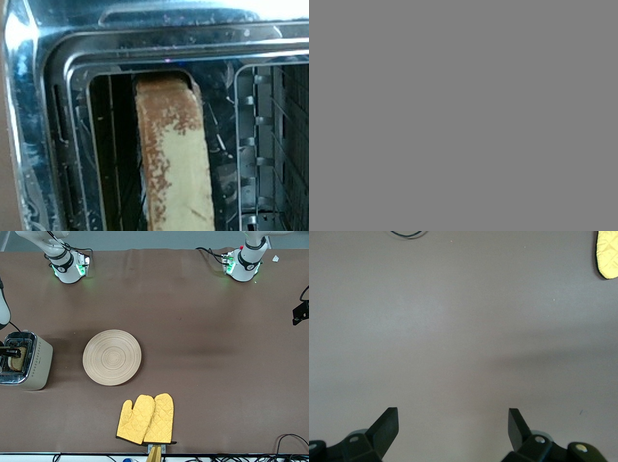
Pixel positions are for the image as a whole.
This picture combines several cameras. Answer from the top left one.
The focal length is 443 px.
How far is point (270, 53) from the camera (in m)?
0.150
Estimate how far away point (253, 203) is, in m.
0.264
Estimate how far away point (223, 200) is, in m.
0.165
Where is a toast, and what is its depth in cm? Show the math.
Location: (174, 183)
Opposite edges: (148, 229), (213, 223)
Size in pixels = sqrt((213 - 148)^2 + (229 - 223)^2) = 65 px
Physical size ≈ 1.9 cm
Depth = focal length * physical size / size in pixels = 443 * 1.9 / 65 = 12.9 cm
